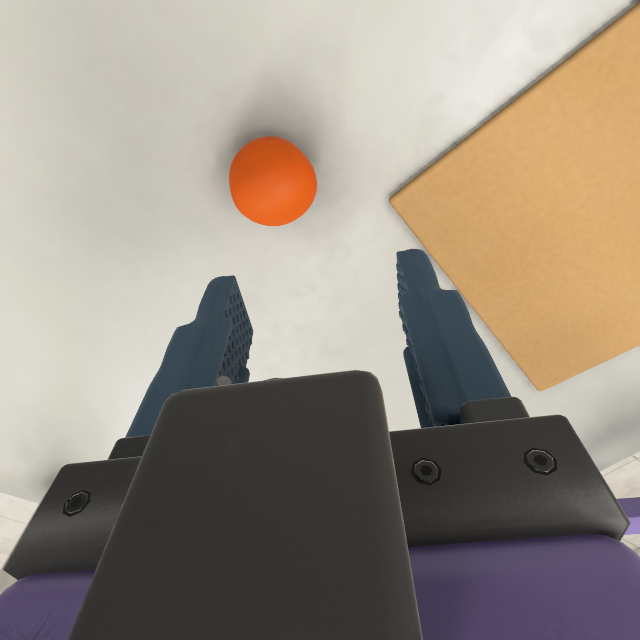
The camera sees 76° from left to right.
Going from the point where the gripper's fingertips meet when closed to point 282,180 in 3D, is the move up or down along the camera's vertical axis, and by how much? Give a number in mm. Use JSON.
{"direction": "up", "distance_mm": 76}

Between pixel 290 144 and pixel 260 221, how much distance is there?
2.10 inches

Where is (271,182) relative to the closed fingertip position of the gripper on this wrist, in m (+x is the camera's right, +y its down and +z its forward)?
(-0.030, -0.075, 0.094)

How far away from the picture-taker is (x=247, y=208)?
0.867ft

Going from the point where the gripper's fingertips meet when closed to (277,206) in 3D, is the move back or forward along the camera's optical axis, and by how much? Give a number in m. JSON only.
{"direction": "forward", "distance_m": 0.102}

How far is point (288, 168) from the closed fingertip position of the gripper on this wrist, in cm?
12.8

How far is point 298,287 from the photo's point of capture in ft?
1.20

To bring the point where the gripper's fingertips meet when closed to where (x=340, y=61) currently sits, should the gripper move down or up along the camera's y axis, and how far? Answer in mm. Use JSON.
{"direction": "up", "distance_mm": 158}

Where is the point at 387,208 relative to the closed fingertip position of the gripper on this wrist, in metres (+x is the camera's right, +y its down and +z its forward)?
(0.054, -0.078, 0.164)

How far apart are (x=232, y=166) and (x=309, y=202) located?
0.183 feet

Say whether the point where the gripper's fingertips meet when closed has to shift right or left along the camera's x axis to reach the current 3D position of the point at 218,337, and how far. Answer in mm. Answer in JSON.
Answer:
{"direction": "left", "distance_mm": 31}

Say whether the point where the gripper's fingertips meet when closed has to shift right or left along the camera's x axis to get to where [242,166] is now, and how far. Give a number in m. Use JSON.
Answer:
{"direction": "left", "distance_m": 0.050}

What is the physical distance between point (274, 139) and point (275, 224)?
0.178 ft

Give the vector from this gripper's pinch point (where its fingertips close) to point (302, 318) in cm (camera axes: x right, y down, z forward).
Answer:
(-1.7, 0.9, 22.9)

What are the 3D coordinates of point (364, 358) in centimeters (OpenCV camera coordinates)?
(4.6, 4.0, 41.7)

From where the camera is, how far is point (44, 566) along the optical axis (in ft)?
0.21

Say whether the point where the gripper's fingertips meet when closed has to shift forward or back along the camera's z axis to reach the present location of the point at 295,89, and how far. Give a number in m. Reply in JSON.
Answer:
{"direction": "forward", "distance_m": 0.115}

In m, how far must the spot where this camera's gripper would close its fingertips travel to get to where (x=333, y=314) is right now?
0.23

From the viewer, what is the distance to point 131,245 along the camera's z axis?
34.3cm

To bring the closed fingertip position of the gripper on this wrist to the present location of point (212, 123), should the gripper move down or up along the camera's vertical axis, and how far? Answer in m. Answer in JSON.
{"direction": "up", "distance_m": 0.128}
